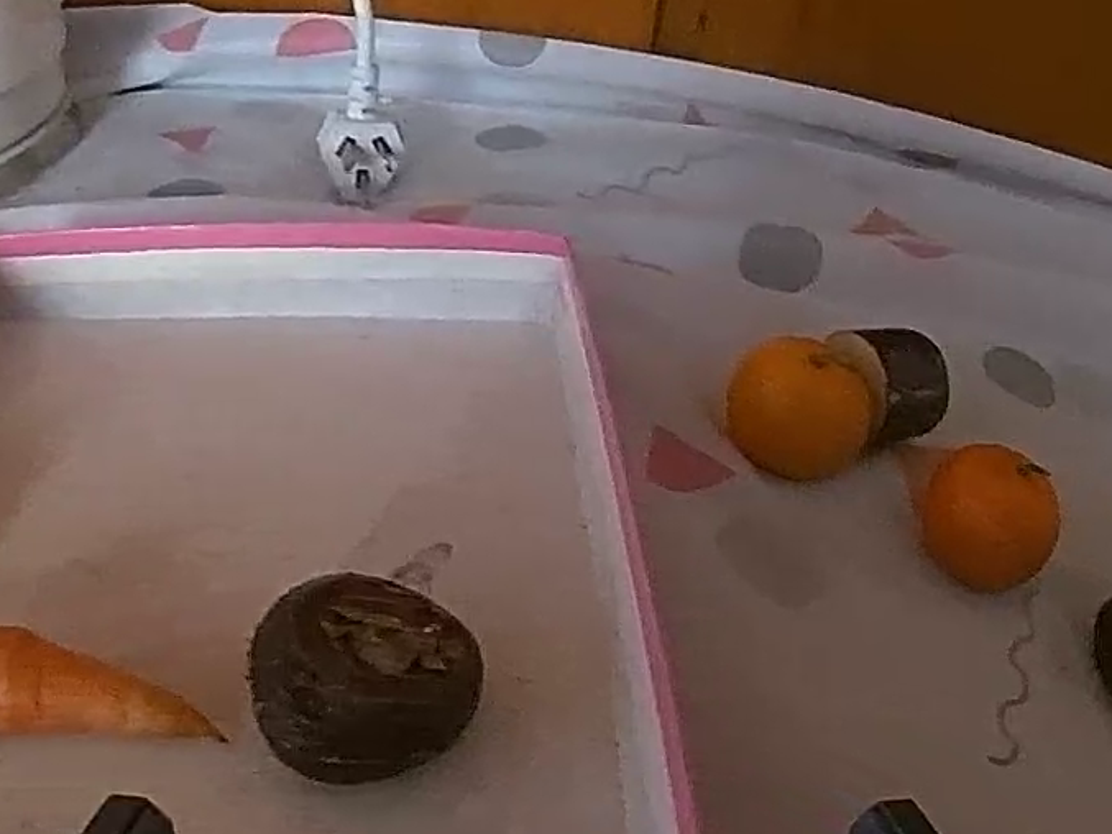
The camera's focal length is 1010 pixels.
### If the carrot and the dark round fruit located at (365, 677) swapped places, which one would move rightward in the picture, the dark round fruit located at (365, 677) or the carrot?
the carrot

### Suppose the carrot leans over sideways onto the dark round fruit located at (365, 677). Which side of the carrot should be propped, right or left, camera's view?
right

